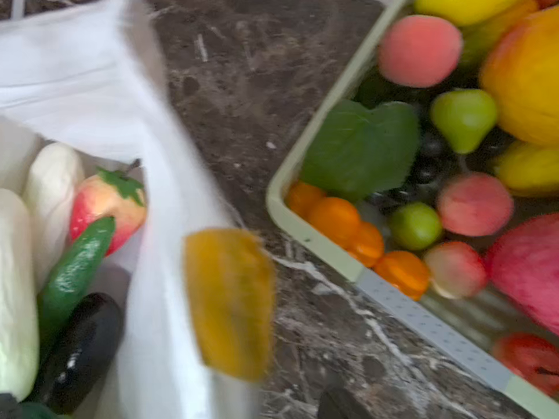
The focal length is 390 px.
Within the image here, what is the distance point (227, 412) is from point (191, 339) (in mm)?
25

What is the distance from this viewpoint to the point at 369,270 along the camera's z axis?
232mm

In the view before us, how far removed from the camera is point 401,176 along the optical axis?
0.287 meters

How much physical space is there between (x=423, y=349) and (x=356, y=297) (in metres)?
0.052

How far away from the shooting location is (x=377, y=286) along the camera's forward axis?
231 mm

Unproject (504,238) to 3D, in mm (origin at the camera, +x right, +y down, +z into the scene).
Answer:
(131, 16, 288)

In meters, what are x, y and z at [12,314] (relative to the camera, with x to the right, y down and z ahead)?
(-0.158, 0.061, 0.204)

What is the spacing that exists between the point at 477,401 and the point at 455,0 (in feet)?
0.796

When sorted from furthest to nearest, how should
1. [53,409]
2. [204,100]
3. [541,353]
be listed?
[204,100]
[541,353]
[53,409]

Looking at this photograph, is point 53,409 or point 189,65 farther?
point 189,65

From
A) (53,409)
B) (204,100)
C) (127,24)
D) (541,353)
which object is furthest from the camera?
(204,100)

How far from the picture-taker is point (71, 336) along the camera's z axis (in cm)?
24.2

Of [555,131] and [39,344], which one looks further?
[555,131]

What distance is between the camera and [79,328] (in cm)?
24.5

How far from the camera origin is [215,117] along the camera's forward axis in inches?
12.86

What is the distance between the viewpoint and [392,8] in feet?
0.849

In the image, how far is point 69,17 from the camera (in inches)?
3.58

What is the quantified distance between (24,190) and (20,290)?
0.081 metres

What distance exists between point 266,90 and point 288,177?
0.117 metres

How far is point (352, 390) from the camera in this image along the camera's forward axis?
304 mm

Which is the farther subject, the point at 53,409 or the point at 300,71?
the point at 300,71

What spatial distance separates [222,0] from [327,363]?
295 mm

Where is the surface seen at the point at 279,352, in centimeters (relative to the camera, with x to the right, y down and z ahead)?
(-0.3, 9.8, 30.2)
